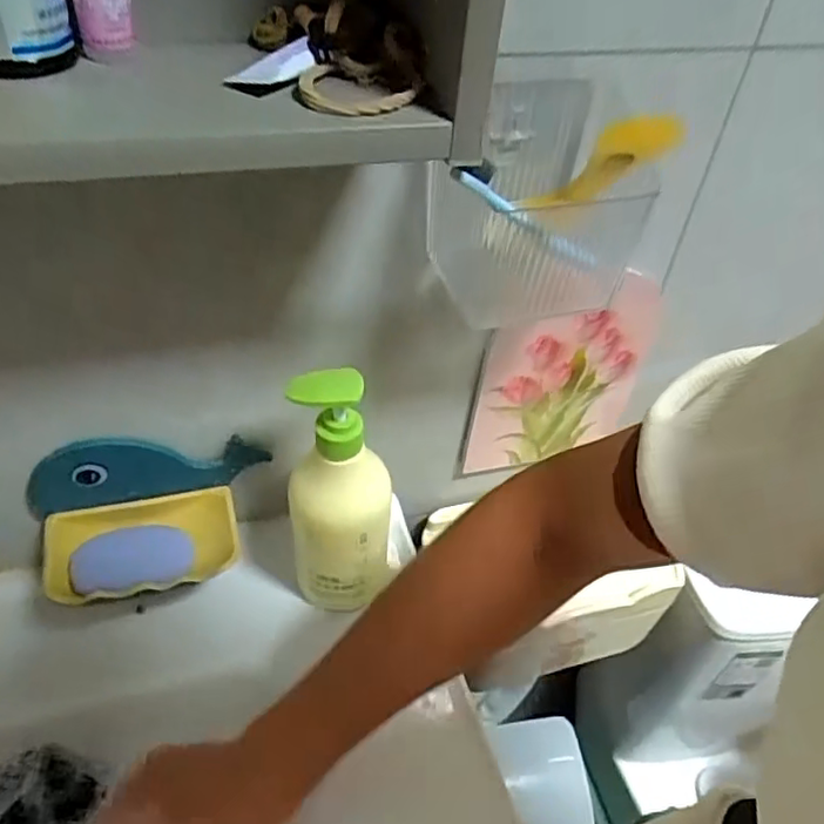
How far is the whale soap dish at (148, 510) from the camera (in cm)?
49.1
